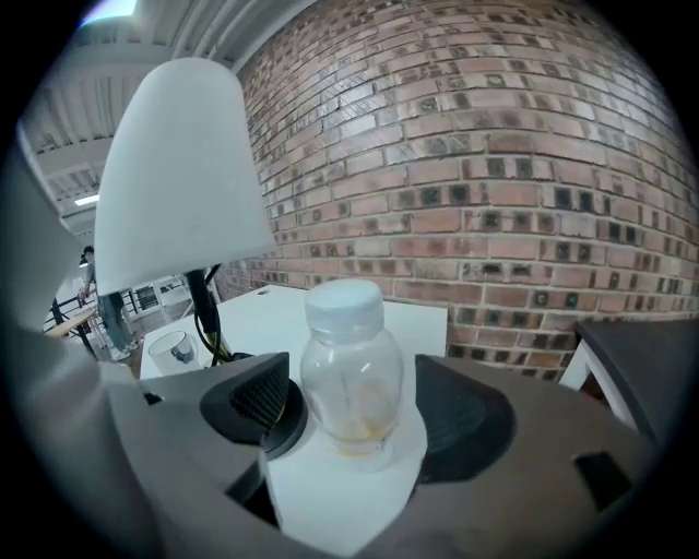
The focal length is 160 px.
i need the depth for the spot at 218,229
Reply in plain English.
Roughly 76 mm from the viewpoint.
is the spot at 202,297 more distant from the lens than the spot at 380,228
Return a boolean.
False
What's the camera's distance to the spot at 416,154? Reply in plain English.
I'd estimate 331 mm.
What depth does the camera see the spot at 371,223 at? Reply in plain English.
Maybe 447 mm.
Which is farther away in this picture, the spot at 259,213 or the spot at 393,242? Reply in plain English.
The spot at 393,242 lies farther out.
